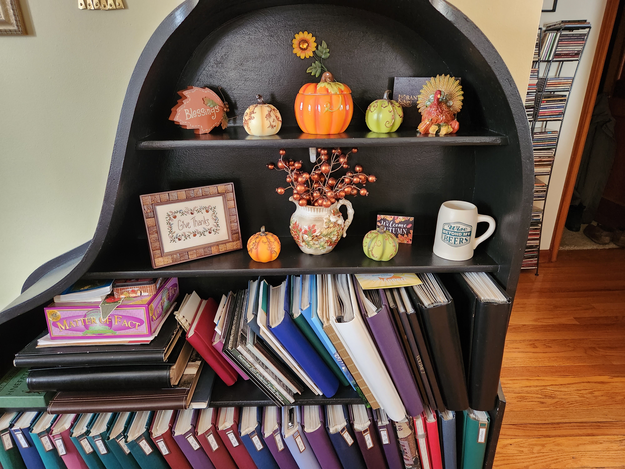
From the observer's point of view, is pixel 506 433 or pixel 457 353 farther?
pixel 506 433

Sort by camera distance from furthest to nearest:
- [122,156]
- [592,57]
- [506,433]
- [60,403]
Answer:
1. [592,57]
2. [506,433]
3. [60,403]
4. [122,156]

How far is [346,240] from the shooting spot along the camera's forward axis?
1.26 m

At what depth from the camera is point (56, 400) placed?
3.65 feet

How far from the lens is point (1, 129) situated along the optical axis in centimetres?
112

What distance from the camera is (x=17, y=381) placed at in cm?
117

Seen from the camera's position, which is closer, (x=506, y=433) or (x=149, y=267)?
(x=149, y=267)

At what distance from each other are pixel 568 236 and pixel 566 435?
8.52ft

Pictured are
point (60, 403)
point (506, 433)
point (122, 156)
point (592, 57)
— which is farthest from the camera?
point (592, 57)

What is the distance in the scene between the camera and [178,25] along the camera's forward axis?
0.88 meters

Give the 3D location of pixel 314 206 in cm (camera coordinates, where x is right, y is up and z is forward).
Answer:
(1, 8, 112)

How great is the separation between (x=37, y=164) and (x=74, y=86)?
0.26 meters

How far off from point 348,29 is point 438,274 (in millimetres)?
778

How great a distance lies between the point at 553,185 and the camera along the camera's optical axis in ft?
9.87

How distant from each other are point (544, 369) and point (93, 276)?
2119 mm

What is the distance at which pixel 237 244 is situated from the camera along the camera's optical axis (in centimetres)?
118

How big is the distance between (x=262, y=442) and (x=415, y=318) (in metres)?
0.60

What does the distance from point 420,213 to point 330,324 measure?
483 mm

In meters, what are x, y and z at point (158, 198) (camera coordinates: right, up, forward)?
(-0.41, 0.10, 1.05)

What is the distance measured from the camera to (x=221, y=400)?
3.88 ft

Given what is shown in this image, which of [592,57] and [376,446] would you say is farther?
[592,57]

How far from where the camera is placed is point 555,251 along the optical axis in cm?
321

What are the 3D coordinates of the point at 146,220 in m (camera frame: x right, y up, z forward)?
(-0.44, 0.04, 1.04)
